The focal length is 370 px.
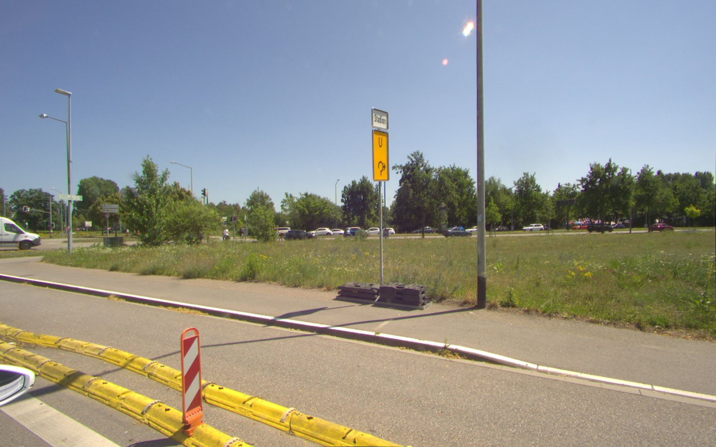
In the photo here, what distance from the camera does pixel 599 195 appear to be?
5216 cm

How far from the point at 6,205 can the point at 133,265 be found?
93.7 metres

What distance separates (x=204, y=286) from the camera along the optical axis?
9301 millimetres

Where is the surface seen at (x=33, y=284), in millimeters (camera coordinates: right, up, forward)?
(-9771, -1568, 11006)

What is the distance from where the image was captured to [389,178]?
7277 mm

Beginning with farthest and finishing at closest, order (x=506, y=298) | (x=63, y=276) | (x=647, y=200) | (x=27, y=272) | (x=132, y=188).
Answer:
(x=647, y=200)
(x=132, y=188)
(x=27, y=272)
(x=63, y=276)
(x=506, y=298)

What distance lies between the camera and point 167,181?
82.6ft

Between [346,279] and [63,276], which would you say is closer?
[346,279]

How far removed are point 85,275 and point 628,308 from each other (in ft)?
47.5

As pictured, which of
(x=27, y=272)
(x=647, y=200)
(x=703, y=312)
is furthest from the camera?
(x=647, y=200)

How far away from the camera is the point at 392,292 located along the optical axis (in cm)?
672

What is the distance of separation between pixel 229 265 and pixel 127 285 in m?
2.58

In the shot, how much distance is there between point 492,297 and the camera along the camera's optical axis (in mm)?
6651

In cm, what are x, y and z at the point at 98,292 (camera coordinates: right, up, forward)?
(-645, -149, 908)

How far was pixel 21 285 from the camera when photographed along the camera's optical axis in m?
10.8

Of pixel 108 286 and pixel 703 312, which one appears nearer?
pixel 703 312

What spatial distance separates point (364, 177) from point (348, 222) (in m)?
8.80

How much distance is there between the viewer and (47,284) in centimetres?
1070

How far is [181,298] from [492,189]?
252 ft

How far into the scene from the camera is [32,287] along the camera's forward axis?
10.5 meters

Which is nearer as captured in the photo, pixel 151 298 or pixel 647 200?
pixel 151 298

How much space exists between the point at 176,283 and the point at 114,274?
3697 millimetres

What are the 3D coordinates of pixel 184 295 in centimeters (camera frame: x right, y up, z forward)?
(-386, -140, 814)
